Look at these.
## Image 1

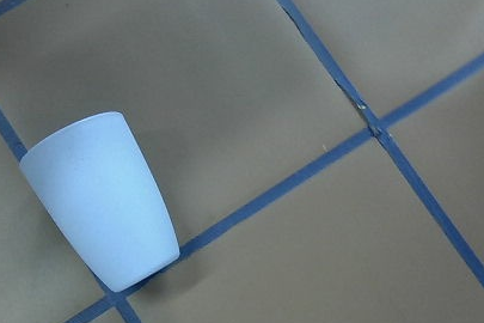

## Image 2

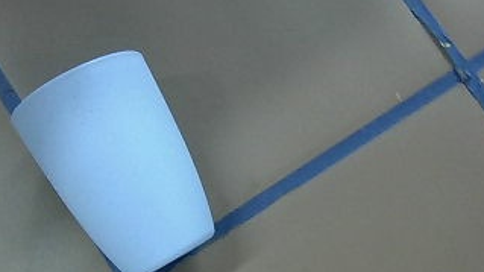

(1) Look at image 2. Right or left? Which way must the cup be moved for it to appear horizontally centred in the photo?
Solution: Right
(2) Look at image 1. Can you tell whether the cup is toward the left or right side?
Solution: Left
